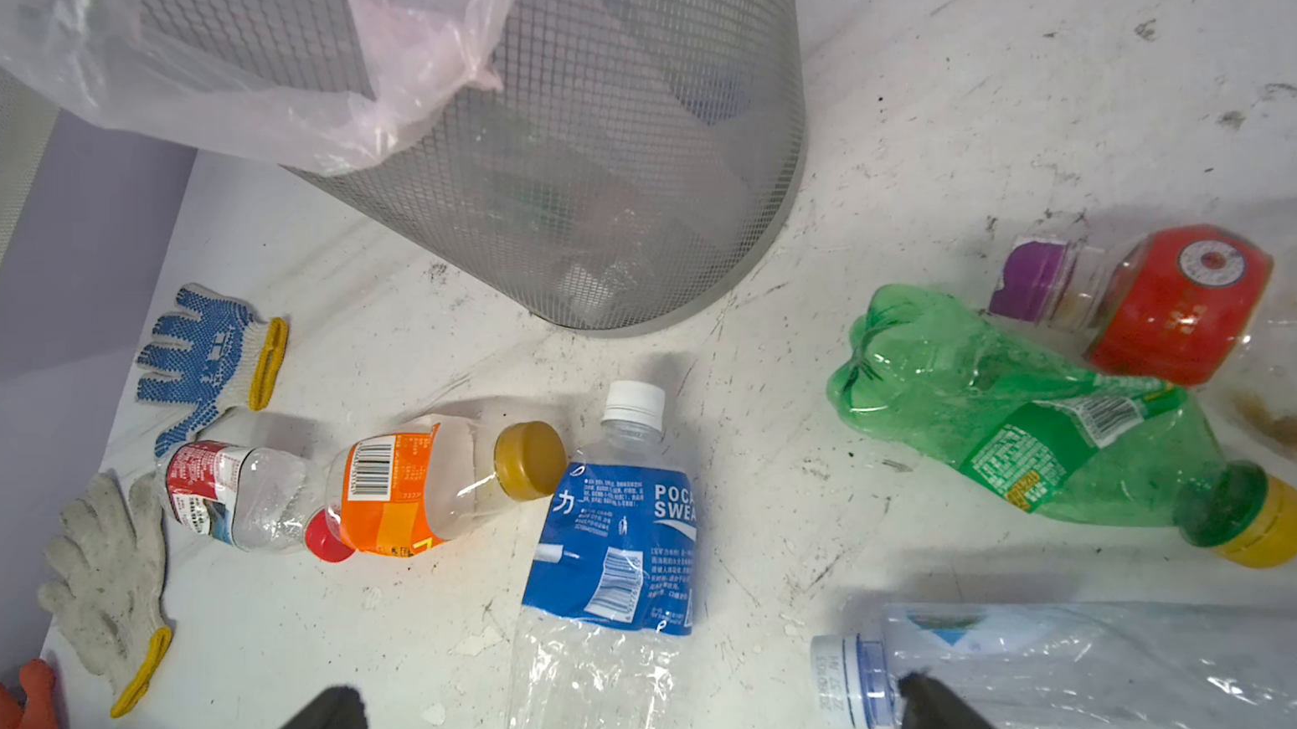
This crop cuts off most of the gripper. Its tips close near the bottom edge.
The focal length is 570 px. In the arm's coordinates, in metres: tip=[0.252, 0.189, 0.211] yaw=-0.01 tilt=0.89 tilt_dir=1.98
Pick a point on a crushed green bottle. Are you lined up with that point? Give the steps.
Crushed green bottle: at (1030, 415)
Where the gripper would land, going straight down: (810, 629)
Gap right in the image ~ 0.095 m
Gap up in the image ~ 0.076 m
Image right, in the arm's axes = (cos(yaw), sin(yaw)) = (cos(-0.01), sin(-0.01)) = (1.000, -0.010)
Image up, in the arm's axes = (-sin(yaw), cos(yaw)) = (0.010, 1.000)
Move = gap right * image right + gap up * image up = 0.095 * (1.000, -0.010) + 0.076 * (0.010, 1.000) = (0.096, 0.075) m
Goal = tip + move = (0.252, 0.189) + (0.096, 0.075) = (0.348, 0.264) m
Length of the move = sqrt(0.096**2 + 0.075**2) = 0.122 m
Lined up (within 0.02 m)? 0.122 >= 0.02, so no
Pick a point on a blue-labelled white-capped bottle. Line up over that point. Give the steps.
Blue-labelled white-capped bottle: at (614, 545)
Where the gripper would land, going straight down: (810, 629)
Gap right in the image ~ -0.075 m
Gap up in the image ~ 0.035 m
Image right, in the arm's axes = (cos(yaw), sin(yaw)) = (cos(-0.01), sin(-0.01)) = (1.000, -0.010)
Image up, in the arm's axes = (-sin(yaw), cos(yaw)) = (0.010, 1.000)
Move = gap right * image right + gap up * image up = -0.075 * (1.000, -0.010) + 0.035 * (0.010, 1.000) = (-0.075, 0.036) m
Goal = tip + move = (0.252, 0.189) + (-0.075, 0.036) = (0.177, 0.225) m
Length of the move = sqrt((-0.075)**2 + 0.036**2) = 0.083 m
Already lined up (within 0.02 m)? 0.083 >= 0.02, so no
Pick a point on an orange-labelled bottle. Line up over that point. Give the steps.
Orange-labelled bottle: at (396, 485)
Where the gripper would land, going straight down: (810, 629)
Gap right in the image ~ -0.235 m
Gap up in the image ~ 0.076 m
Image right, in the arm's axes = (cos(yaw), sin(yaw)) = (cos(-0.01), sin(-0.01)) = (1.000, -0.010)
Image up, in the arm's axes = (-sin(yaw), cos(yaw)) = (0.010, 1.000)
Move = gap right * image right + gap up * image up = -0.235 * (1.000, -0.010) + 0.076 * (0.010, 1.000) = (-0.234, 0.078) m
Goal = tip + move = (0.252, 0.189) + (-0.234, 0.078) = (0.018, 0.267) m
Length of the move = sqrt((-0.234)**2 + 0.078**2) = 0.247 m
Already lined up (within 0.02 m)? 0.247 >= 0.02, so no
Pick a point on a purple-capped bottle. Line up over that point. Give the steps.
Purple-capped bottle: at (1170, 310)
Where the gripper would land, going straight down: (810, 629)
Gap right in the image ~ 0.138 m
Gap up in the image ~ 0.100 m
Image right, in the arm's axes = (cos(yaw), sin(yaw)) = (cos(-0.01), sin(-0.01)) = (1.000, -0.010)
Image up, in the arm's axes = (-sin(yaw), cos(yaw)) = (0.010, 1.000)
Move = gap right * image right + gap up * image up = 0.138 * (1.000, -0.010) + 0.100 * (0.010, 1.000) = (0.139, 0.099) m
Goal = tip + move = (0.252, 0.189) + (0.139, 0.099) = (0.391, 0.288) m
Length of the move = sqrt(0.139**2 + 0.099**2) = 0.171 m
Already lined up (within 0.02 m)? 0.171 >= 0.02, so no
